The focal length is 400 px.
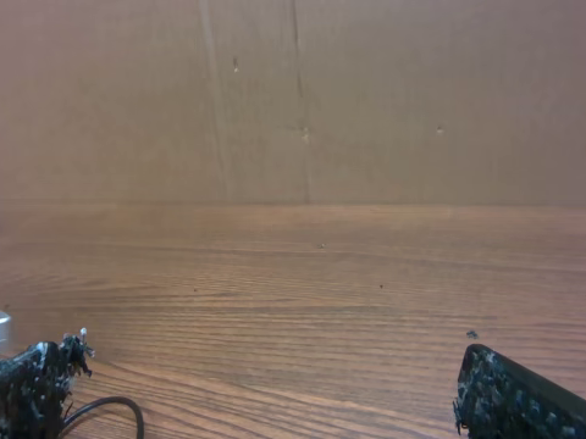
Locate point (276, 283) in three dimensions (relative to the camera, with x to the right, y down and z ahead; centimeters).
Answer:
(-1.9, 7.3, 45.3)

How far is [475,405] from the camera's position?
0.091 meters

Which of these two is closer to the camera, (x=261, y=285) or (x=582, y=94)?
(x=261, y=285)

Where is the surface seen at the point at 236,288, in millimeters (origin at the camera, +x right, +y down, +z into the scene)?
(-66, 79, 453)

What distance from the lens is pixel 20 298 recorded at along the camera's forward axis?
47.6 centimetres

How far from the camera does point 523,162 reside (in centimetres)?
55.0

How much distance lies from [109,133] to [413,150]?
0.529 m

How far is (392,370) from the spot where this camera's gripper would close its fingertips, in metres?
0.263

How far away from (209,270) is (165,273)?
5.7cm

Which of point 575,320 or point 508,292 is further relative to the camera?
point 508,292

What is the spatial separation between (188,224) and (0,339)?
38.0cm

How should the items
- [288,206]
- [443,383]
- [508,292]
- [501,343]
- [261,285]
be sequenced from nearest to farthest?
[443,383]
[501,343]
[508,292]
[261,285]
[288,206]

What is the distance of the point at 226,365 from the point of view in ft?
1.135

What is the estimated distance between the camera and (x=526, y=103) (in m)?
0.519

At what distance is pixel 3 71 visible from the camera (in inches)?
28.05

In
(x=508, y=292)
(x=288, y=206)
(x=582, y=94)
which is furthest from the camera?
(x=288, y=206)

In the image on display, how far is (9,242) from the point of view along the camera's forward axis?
63.9cm

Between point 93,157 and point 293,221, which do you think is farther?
point 93,157

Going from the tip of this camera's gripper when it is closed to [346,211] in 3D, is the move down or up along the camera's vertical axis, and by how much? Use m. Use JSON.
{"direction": "up", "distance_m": 0.047}

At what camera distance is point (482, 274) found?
0.432 m

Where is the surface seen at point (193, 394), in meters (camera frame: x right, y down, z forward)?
(-0.082, 0.144, 0.320)

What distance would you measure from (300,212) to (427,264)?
225 mm

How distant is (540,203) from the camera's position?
56.6cm

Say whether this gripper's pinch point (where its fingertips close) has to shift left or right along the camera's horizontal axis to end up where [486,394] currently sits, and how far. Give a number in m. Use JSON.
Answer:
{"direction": "right", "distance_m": 0.047}

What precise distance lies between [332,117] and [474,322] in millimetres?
348

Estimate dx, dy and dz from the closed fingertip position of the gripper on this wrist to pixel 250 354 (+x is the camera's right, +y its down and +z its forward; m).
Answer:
(-0.032, 0.087, 0.261)

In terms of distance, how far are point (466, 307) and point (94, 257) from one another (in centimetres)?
48.4
